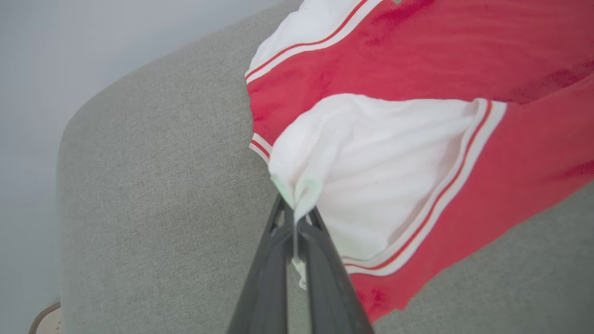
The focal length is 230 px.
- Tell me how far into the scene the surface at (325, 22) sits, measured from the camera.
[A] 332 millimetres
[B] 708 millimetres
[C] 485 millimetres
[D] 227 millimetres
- D
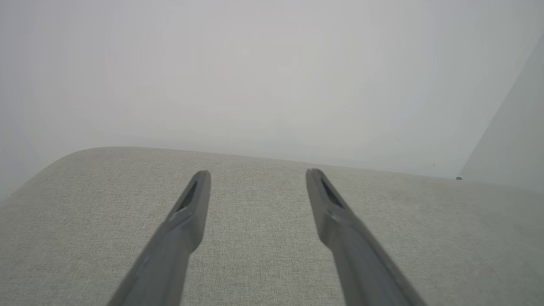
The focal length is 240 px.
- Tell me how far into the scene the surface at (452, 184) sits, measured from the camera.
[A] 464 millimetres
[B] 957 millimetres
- A
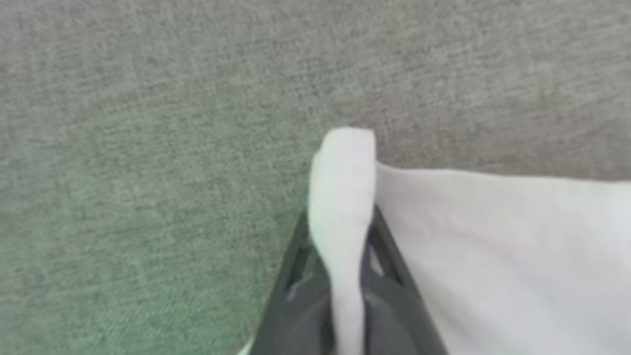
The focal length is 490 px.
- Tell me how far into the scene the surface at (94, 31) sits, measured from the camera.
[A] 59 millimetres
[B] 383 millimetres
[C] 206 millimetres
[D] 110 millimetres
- D
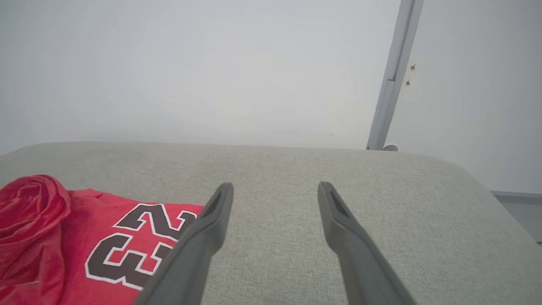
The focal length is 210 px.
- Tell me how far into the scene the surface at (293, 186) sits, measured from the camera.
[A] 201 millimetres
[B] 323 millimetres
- B
